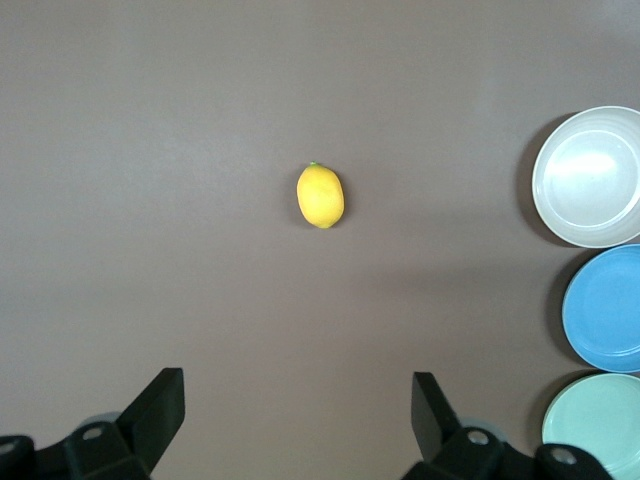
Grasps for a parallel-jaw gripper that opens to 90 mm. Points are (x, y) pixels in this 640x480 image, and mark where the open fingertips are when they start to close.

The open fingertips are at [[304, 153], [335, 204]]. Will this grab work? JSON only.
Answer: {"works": false, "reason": "finger_hits_object"}

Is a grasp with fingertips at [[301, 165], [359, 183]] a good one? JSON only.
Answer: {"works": false, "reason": "slips"}

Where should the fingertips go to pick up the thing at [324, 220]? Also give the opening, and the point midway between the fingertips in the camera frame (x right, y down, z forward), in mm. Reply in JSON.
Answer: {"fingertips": [[291, 195], [350, 194]], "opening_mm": 83, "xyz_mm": [-3, -69, 546]}

